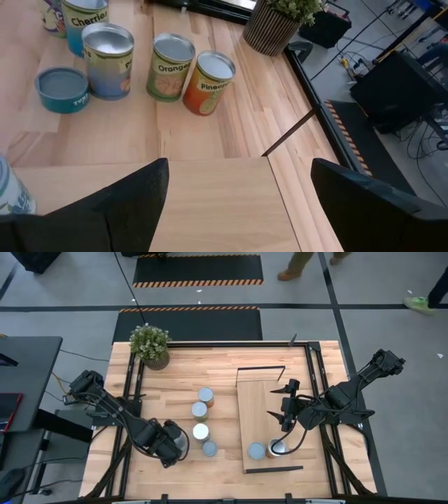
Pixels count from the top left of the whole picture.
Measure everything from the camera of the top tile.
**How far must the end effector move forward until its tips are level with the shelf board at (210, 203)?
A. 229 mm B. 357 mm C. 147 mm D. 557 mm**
C.

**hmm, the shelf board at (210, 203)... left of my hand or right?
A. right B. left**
B.

